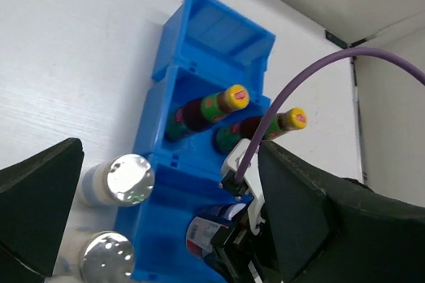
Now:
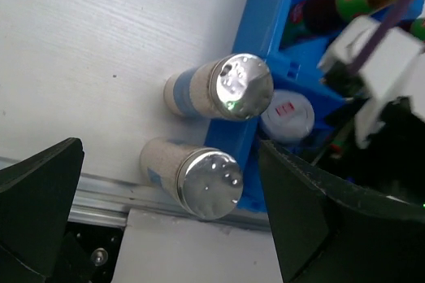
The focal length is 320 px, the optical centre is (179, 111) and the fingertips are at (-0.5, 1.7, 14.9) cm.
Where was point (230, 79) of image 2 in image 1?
[118, 174]
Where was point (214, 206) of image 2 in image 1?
[111, 280]
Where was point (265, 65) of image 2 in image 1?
[146, 161]
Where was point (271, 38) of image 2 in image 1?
[156, 138]
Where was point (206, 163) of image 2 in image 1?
[102, 244]
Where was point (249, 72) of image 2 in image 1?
[133, 168]
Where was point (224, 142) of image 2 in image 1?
[126, 224]
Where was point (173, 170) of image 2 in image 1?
[76, 253]
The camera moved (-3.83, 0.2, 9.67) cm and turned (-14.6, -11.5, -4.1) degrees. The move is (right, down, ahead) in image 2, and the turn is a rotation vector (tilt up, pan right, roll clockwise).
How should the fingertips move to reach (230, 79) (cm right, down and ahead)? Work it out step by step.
Same point in image 1: (118, 174)
Lens distortion: small
Corrected for the turn = (118, 174) rotated by (14.6, 11.5, 4.1) degrees = (182, 89)
Shift in x = 182 − 230 = -48 px
Pixels from centre = 182 − 179 = 3 px
Depth = (focal length × move right − pixels from centre × move ahead) ÷ shift = (320 × (-3.83) − 3 × 9.67) ÷ (-48) = (-1225.6 − 29.01) ÷ (-48) = -1254.61 ÷ (-48) = 26.1 cm
Right of the camera = (x − centre x) × depth ÷ focal length = (230 − 179) × 26.1 ÷ 320 = 4.2 cm
Down from the camera = (y − centre y) × depth ÷ focal length = (79 − 111) × 26.1 ÷ 320 = -2.6 cm
Offset = (right, down, depth) − fingertips = (4.2, -2.6, 26.1) − (-0.5, 1.7, 14.9) = (4.7, -4.3, 11.2) cm
Is that point where the fingertips would close? no
